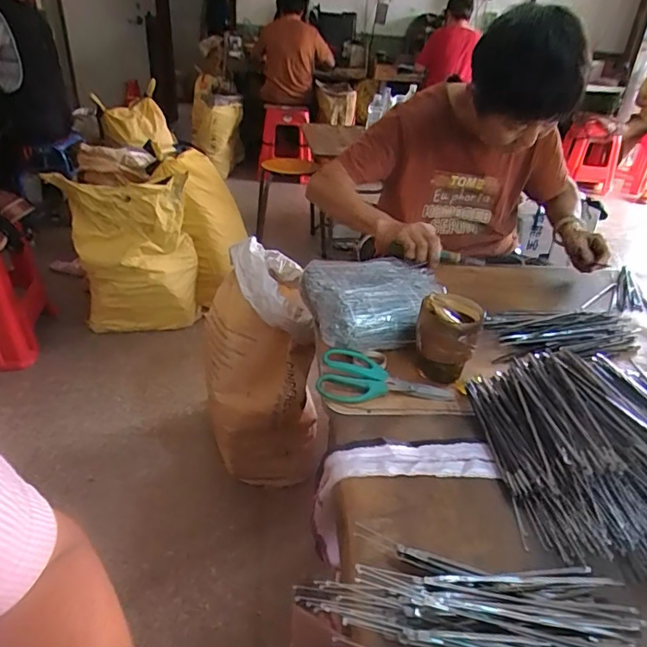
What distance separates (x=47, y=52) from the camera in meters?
2.005

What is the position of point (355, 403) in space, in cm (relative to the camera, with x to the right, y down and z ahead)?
(4.3, 10.7, 66.6)

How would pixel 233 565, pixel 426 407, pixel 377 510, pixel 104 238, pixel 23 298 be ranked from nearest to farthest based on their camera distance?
pixel 377 510 → pixel 426 407 → pixel 233 565 → pixel 104 238 → pixel 23 298

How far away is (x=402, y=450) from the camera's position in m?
0.579

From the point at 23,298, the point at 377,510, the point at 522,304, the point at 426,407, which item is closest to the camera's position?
the point at 377,510

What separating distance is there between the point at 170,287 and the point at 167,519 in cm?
83.6

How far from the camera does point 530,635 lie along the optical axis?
39.2cm

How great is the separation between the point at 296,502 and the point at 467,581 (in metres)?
0.933

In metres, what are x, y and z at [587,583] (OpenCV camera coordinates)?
(0.236, 0.233, 0.444)

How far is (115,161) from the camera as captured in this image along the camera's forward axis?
69.67 inches

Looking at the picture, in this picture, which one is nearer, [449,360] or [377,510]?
[377,510]

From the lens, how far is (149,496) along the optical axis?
1.316 meters

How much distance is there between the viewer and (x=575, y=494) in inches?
19.92

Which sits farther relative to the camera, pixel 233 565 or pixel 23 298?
pixel 23 298

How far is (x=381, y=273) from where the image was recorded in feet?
2.850

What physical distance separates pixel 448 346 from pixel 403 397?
3.65 inches

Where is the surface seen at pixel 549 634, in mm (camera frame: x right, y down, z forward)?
(180, 248, 395)

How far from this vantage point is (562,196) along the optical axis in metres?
1.287

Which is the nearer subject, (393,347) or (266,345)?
(393,347)

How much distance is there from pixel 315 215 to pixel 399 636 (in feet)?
7.661

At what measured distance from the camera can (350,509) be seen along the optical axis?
0.516 m

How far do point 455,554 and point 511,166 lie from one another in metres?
0.891

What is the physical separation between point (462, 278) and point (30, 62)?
1963mm
